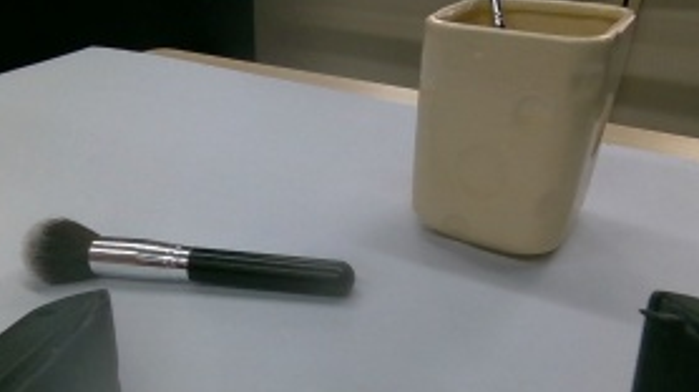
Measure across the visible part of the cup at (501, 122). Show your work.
True size ≈ 8.3 cm
Endpoints: (418, 113), (600, 133)
Size in pixels = √((600 − 418)² + (133 − 113)²) = 183 px
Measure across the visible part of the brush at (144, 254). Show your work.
True size ≈ 15.6 cm
Endpoints: (26, 249), (347, 264)
Size in pixels = √((347 − 26)² + (264 − 249)²) = 321 px
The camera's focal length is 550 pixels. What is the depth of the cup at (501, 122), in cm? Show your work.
Distance from the camera = focal length × true size / size in pixels = 550 × 8.3 / 183 = 24.9 cm
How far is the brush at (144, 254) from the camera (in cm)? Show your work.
Distance from the camera = focal length × true size / size in pixels = 550 × 15.6 / 321 = 26.7 cm
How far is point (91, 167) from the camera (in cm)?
38.5
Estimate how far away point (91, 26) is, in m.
1.043
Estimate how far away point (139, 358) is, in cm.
23.0
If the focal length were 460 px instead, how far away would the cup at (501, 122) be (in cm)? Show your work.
Distance from the camera = focal length × true size / size in pixels = 460 × 8.3 / 183 = 20.9 cm
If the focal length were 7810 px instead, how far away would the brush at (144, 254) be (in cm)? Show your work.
Distance from the camera = focal length × true size / size in pixels = 7810 × 15.6 / 321 = 379.6 cm
